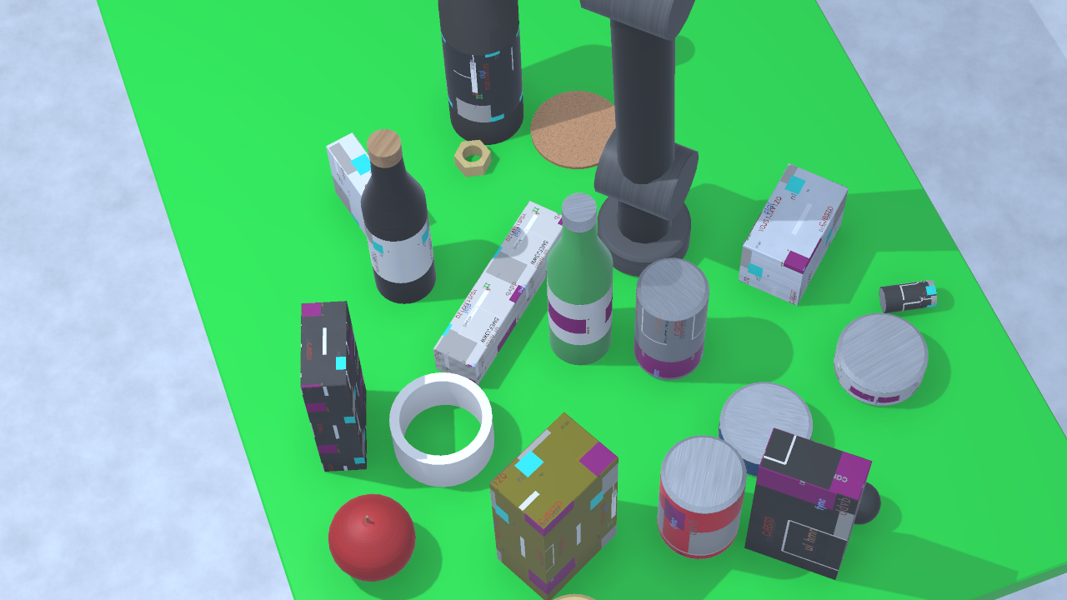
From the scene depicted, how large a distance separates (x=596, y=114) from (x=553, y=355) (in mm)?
282

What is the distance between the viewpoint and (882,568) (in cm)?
172.7

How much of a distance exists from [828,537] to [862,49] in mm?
1475

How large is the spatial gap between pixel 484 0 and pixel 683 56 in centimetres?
30.7

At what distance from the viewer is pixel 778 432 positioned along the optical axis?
5.268 ft

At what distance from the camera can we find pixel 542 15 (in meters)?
2.051

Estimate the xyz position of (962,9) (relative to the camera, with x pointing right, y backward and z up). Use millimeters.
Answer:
(671, -3014, 454)

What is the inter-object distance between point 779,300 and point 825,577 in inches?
11.34

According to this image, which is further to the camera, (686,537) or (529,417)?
(529,417)

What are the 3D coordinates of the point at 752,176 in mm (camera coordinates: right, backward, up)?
(220, -1941, 125)

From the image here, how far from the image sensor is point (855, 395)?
180.3 cm

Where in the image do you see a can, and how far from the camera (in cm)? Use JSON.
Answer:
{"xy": [759, 417], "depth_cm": 176.6}

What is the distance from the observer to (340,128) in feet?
6.507

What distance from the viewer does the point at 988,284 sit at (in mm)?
2764

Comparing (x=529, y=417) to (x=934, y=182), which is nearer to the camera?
(x=529, y=417)

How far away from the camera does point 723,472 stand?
1657 millimetres

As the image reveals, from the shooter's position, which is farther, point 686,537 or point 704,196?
point 704,196

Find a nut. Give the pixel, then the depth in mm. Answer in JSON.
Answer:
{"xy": [473, 166], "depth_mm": 1935}

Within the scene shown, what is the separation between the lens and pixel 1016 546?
5.689ft
